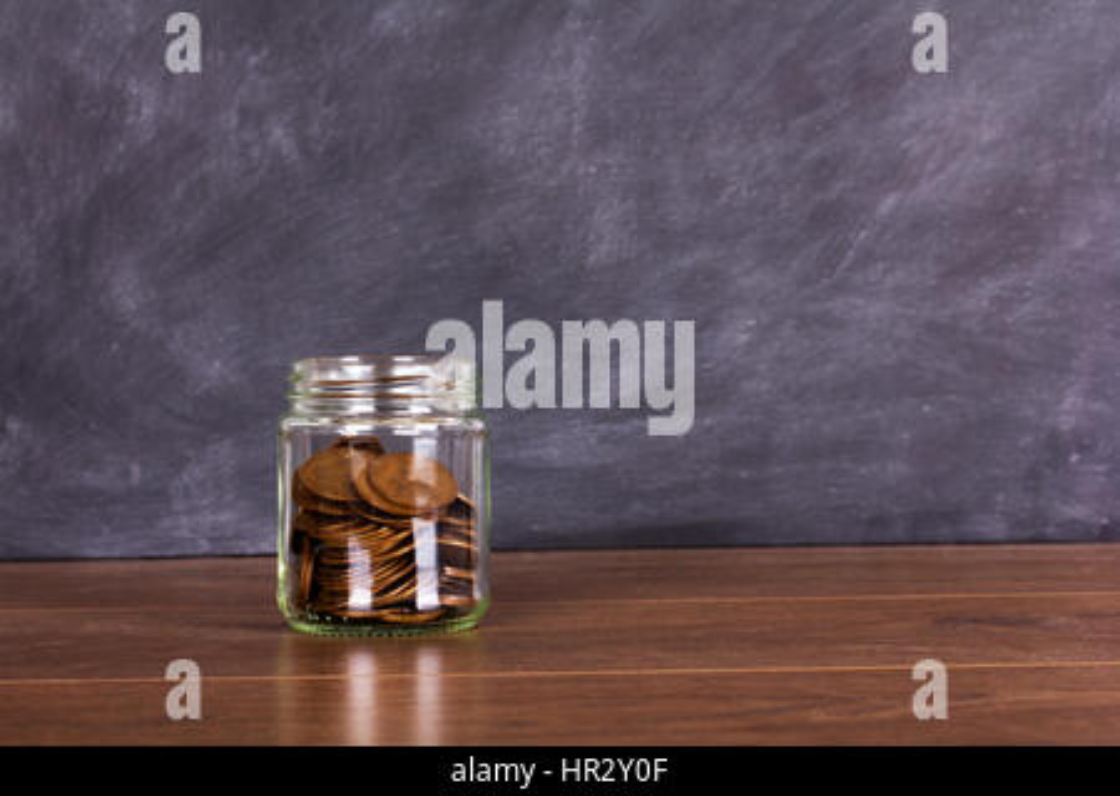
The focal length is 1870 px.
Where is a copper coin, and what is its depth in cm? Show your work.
Position in the image: (411, 481)
Edges: (367, 471), (456, 493)
Span in the image = sqrt((456 - 367)^2 + (493 - 471)^2) = 92 px
Actual span ≈ 2.6 cm
Depth = focal length * actual span / span in the image = 1870 * 2.6 / 92 = 52.8 cm
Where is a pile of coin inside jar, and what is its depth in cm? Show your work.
Position in the image: (379, 536)
Edges: (294, 473), (474, 603)
Span in the image = sqrt((474 - 294)^2 + (603 - 473)^2) = 222 px
Actual span ≈ 6.2 cm
Depth = focal length * actual span / span in the image = 1870 * 6.2 / 222 = 52.2 cm
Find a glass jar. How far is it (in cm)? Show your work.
Position in the image: (384, 496)
Edges: (382, 633), (384, 356)
Span in the image = sqrt((384 - 382)^2 + (633 - 356)^2) = 277 px
Actual span ≈ 7.9 cm
Depth = focal length * actual span / span in the image = 1870 * 7.9 / 277 = 53.3 cm
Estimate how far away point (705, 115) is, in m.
0.714
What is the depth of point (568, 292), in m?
0.712
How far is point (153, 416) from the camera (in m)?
0.708
